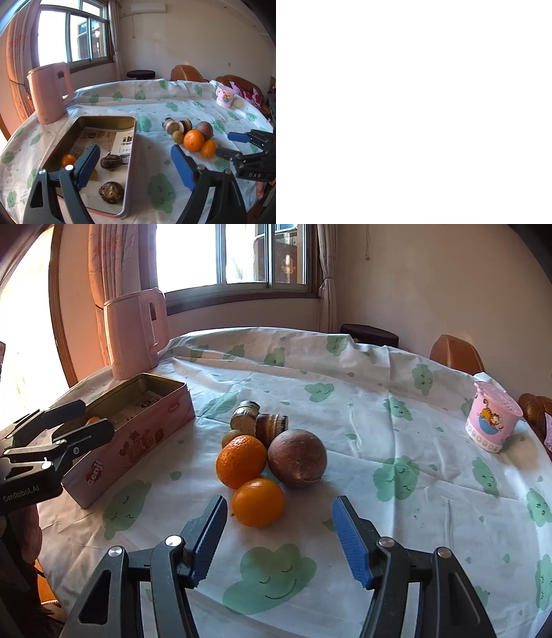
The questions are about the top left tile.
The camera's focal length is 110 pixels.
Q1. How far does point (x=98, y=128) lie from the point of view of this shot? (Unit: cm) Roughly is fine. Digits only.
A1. 27

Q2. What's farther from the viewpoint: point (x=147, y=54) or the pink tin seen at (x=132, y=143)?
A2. point (x=147, y=54)

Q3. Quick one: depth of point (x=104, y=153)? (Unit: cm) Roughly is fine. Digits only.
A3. 20

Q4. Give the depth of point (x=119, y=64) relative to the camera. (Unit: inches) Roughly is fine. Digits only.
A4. 83

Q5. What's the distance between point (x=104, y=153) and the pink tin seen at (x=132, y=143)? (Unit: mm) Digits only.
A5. 76

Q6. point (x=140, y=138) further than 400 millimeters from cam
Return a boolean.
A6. false

